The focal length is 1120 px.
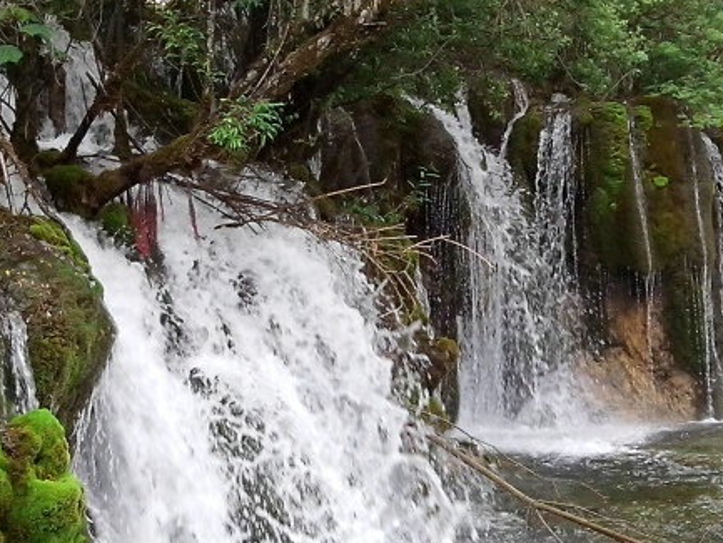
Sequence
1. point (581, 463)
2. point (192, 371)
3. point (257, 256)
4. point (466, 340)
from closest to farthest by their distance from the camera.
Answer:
point (192, 371) < point (257, 256) < point (581, 463) < point (466, 340)

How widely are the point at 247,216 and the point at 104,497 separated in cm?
321

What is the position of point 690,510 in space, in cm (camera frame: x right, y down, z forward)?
(287, 208, 992)

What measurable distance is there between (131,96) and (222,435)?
5283 millimetres

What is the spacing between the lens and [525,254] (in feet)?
50.6

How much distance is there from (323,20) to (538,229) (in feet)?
20.8

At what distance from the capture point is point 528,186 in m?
15.7

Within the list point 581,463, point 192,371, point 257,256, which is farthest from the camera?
point 581,463

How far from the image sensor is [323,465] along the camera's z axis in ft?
29.0

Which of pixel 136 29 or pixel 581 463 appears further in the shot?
pixel 581 463

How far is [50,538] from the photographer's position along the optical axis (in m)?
6.14

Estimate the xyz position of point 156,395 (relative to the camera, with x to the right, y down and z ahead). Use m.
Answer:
(-1.54, 0.92, 8.37)

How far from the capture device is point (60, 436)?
6.69m

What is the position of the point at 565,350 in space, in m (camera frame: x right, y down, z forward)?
(2.77, 1.06, 15.35)

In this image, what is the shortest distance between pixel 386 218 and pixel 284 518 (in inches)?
191

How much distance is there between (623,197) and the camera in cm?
1572

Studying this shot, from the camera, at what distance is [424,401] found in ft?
33.9

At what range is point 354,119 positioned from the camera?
14.6 meters

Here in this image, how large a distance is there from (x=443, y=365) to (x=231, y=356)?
9.92 ft

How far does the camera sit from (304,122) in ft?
40.1

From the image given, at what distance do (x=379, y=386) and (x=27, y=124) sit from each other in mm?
3983

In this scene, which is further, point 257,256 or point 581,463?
point 581,463
